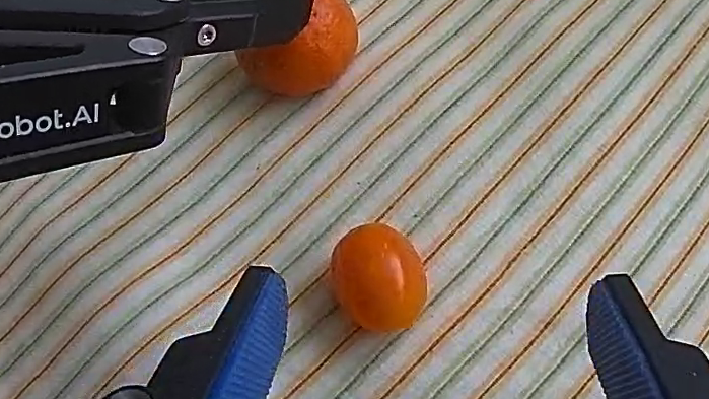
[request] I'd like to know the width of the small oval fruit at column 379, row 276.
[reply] 0.025 meters
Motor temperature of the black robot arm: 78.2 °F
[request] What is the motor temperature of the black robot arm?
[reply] 78.2 °F
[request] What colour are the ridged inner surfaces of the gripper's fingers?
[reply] Blue
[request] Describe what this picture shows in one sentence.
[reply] A robot gripper with blue ridged fingers is over a striped cloth with a small oval orange fruit or tomato on it, while a larger round orange fruit sits partly hidden behind a black robot arm part.
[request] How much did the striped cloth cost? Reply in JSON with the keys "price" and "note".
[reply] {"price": null, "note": "The cost of the cloth can't be told from the photo."}
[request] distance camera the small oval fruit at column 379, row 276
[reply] 0.147 meters
